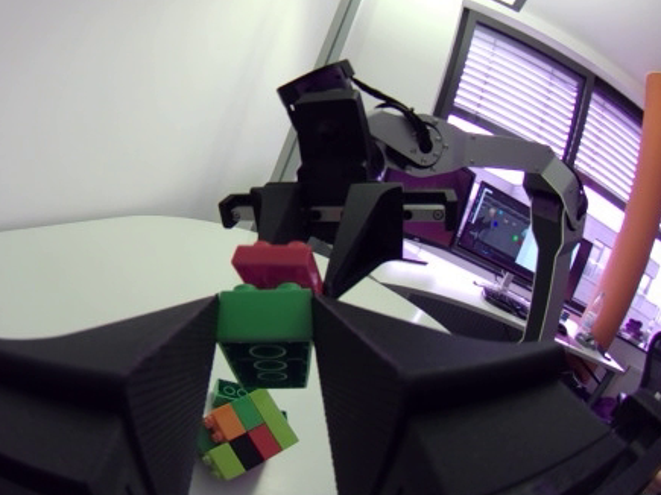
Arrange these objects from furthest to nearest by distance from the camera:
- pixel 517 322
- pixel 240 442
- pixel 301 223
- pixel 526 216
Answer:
pixel 526 216, pixel 517 322, pixel 240 442, pixel 301 223

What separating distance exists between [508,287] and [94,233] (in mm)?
1965

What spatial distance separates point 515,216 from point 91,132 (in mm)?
1883

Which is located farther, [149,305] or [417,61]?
[417,61]

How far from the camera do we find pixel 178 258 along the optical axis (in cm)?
65.6

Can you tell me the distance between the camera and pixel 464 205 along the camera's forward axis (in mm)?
1684

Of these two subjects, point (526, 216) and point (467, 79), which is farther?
point (467, 79)

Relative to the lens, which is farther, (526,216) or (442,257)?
(442,257)

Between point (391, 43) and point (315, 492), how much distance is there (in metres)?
2.421

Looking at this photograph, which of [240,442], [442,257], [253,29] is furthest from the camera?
[442,257]

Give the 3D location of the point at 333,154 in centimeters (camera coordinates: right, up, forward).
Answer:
(0.3, 6.2, 22.5)

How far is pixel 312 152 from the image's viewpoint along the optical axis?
227 mm

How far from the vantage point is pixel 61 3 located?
327mm

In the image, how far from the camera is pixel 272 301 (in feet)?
0.367

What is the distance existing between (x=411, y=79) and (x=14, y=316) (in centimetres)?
236.2

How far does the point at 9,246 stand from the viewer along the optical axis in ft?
1.254

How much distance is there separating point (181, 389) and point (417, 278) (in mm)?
1331

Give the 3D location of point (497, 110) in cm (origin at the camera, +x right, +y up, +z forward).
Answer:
(124.9, 92.6, 214.0)

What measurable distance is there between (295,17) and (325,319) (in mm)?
1305

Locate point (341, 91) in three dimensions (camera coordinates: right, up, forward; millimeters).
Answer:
(10, 102, 213)

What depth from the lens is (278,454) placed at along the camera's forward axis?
1.079 ft

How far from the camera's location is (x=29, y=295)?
1.088ft

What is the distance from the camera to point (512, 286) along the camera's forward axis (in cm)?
187.6
